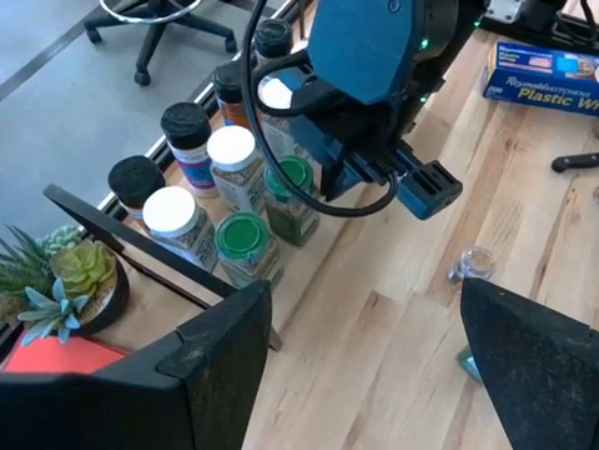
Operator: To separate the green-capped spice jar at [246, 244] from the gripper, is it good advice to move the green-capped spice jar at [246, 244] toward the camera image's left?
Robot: Yes
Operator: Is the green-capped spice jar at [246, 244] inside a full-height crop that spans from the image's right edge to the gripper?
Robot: No
